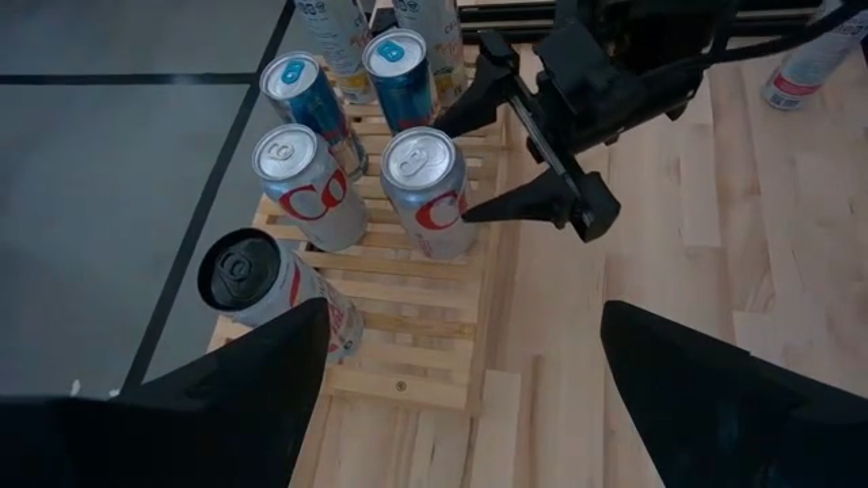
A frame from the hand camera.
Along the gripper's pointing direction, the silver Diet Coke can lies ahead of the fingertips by 20 centimeters.
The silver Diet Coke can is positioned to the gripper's left.
